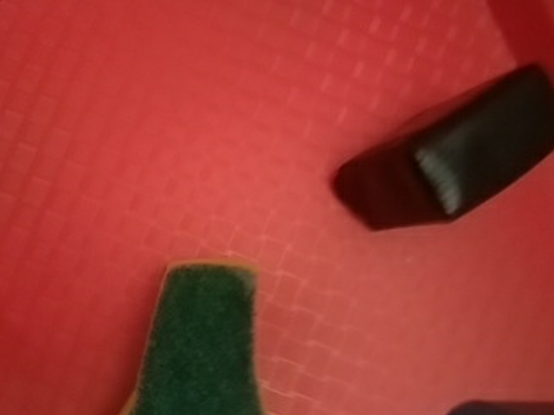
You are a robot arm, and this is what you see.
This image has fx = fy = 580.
- In terms of depth, which comes first from the camera: pixel (x=197, y=146) or pixel (x=513, y=94)?
- Closer: pixel (x=513, y=94)
- Which is closer to where the photo was taken from, pixel (x=400, y=58) or pixel (x=2, y=301)?
- Pixel (x=2, y=301) is the nearer one.
- From this vantage point, how far off is pixel (x=141, y=73)?
- Close to 18.2 cm.
- Find the distance between pixel (x=122, y=0) and the camera.
- Maybe 18.4 cm.
- How far off is pixel (x=320, y=358) from whoever took this picture?
- I'd estimate 18.3 cm.
- Please give distance of pixel (x=400, y=58) from pixel (x=320, y=358).
- Roughly 10.2 cm.
- How far apart, point to point, are pixel (x=2, y=301) and pixel (x=197, y=146)?
- Close to 7.8 cm.
